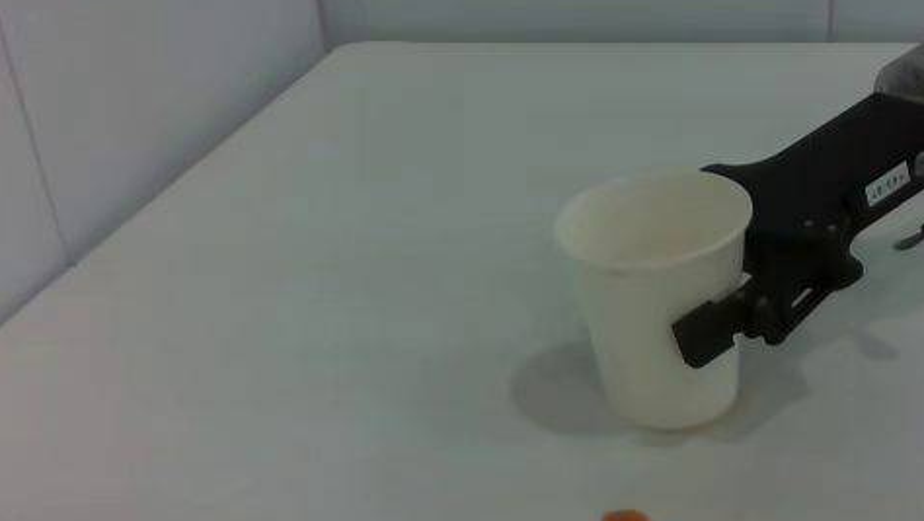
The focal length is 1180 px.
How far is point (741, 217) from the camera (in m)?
0.44
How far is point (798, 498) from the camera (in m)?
0.42
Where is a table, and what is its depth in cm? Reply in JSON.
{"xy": [197, 410], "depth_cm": 49.5}
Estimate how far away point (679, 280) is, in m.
0.43
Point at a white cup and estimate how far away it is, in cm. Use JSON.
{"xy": [661, 297], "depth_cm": 42.9}
